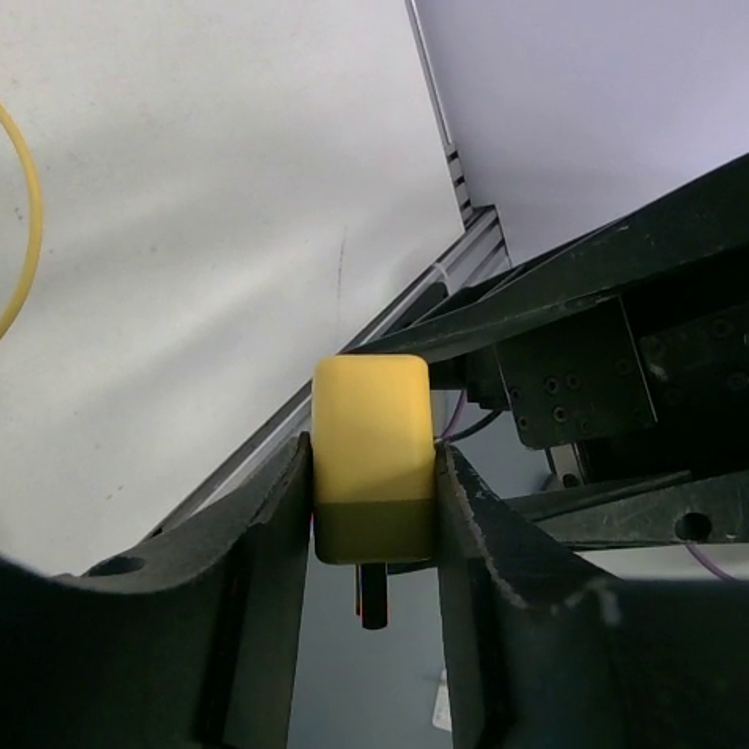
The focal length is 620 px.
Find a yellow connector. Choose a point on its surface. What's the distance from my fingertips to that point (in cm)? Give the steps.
Where the fingertips would meet: pixel (377, 455), depth ≈ 14.9 cm
Yellow connector: pixel (375, 452), depth ≈ 13.0 cm
Ahead = object depth - fingertip depth = 13.0 - 14.9 = -1.9 cm
Right of the fingertips ≈ 0.0 cm
Down from the fingertips ≈ -0.3 cm
Straight-line distance = sqrt(ahead^2 + right^2 + down^2) = sqrt((-1.9)^2 + 0.0^2 + (-0.3)^2) = 1.9 cm
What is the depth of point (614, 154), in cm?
67.5
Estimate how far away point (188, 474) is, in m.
0.378
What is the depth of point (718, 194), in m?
0.149
